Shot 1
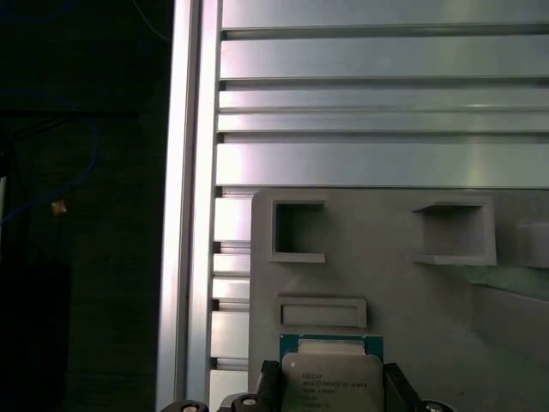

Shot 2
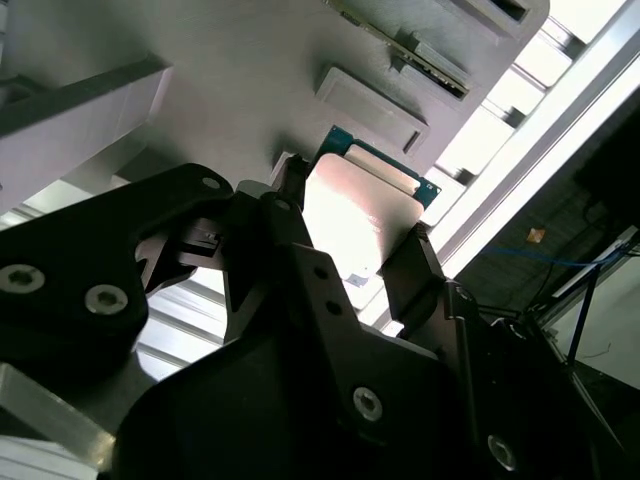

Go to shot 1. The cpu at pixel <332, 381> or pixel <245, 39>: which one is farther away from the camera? pixel <245, 39>
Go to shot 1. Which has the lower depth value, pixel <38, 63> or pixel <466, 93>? pixel <466, 93>
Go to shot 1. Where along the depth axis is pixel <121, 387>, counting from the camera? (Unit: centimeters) 95 centimetres
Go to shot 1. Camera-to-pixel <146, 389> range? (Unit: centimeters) 95 centimetres
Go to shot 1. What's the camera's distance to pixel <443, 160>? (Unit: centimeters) 23 centimetres
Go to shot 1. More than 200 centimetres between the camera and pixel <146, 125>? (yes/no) no
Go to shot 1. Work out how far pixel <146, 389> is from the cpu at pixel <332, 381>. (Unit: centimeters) 101 centimetres
